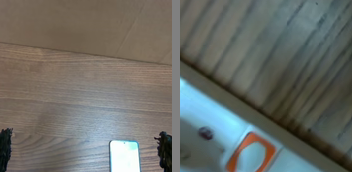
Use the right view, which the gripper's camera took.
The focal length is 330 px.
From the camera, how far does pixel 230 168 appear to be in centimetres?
15.7

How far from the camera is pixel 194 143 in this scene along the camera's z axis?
0.159 meters

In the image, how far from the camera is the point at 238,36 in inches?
6.62

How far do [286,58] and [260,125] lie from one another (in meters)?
0.035

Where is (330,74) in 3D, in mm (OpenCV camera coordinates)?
(32, -6, 159)

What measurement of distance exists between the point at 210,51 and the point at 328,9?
0.206 ft

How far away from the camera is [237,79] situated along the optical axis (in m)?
0.173

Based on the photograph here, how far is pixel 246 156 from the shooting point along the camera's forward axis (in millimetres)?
156

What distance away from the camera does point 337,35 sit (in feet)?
0.504

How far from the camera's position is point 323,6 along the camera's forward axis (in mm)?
153

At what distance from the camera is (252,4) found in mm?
162

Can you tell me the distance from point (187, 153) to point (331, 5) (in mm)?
90

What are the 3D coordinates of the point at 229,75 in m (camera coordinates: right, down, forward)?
(-0.017, -0.005, 0.174)

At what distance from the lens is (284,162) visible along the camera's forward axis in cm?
15.4

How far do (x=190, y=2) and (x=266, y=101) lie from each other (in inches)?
2.36

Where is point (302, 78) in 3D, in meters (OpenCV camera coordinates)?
(0.019, -0.004, 0.163)
